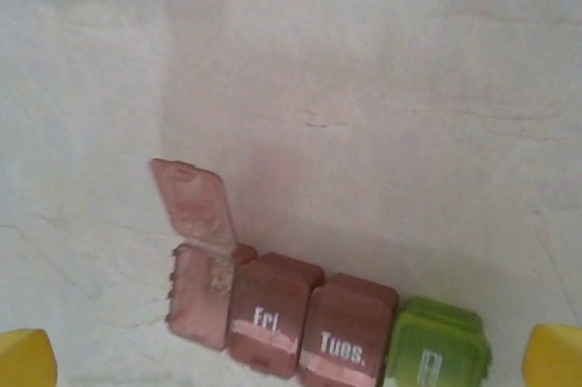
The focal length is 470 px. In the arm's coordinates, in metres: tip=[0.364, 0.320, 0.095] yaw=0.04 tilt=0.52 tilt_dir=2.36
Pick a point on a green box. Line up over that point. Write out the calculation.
Green box: at (437, 366)
Where the gripper would land: (370, 249)
Offset right in the image ≈ 0.026 m
Offset up in the image ≈ -0.028 m
Image right, in the arm's axes = (cos(yaw), sin(yaw)) = (cos(0.04), sin(0.04)) = (0.999, 0.040)
Image up, in the arm's axes = (-sin(yaw), cos(yaw)) = (-0.040, 0.999)
Move = offset right · image right + offset up · image up = 0.026 · (0.999, 0.040) + (-0.028) · (-0.040, 0.999) = (0.027, -0.027) m
Goal = tip + move = (0.364, 0.320) + (0.027, -0.027) = (0.391, 0.293) m
Length of the move = √(0.027² + (-0.027)²) = 0.038 m
Lined up before moving (within 0.02 m)? 0.038 ≥ 0.02, so no
